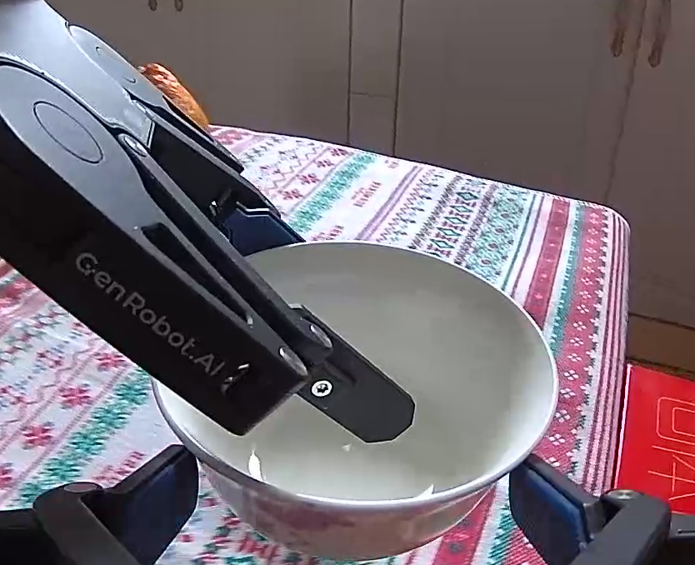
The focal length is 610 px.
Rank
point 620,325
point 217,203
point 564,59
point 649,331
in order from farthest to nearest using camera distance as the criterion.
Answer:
point 649,331 → point 564,59 → point 620,325 → point 217,203

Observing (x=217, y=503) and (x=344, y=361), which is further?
(x=217, y=503)

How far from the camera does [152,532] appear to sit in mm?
110

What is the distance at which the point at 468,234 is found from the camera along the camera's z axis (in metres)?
0.408

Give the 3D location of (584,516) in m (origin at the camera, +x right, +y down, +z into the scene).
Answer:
(0.042, 0.041, 0.099)

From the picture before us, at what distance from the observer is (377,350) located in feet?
0.639

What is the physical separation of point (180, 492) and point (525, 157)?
973 millimetres

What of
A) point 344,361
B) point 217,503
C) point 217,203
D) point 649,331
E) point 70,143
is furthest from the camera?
point 649,331

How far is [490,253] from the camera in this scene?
15.31 inches

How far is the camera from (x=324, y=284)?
19.6 centimetres

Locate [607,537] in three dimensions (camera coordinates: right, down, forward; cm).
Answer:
(3.9, 3.7, 8.1)

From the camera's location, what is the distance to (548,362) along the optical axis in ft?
0.510

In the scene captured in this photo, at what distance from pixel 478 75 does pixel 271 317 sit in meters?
0.921

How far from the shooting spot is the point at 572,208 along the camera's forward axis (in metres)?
0.445

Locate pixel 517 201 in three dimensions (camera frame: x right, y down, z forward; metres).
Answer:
(0.126, -0.061, 0.448)

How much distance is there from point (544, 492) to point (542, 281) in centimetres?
26.2

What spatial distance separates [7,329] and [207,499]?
167mm

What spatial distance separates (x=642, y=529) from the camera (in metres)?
0.082

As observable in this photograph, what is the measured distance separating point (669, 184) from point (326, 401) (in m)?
0.962

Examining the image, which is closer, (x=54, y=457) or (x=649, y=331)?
(x=54, y=457)

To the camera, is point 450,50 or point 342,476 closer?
point 342,476

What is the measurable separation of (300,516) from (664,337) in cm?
109.3

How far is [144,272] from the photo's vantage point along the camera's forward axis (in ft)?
0.327
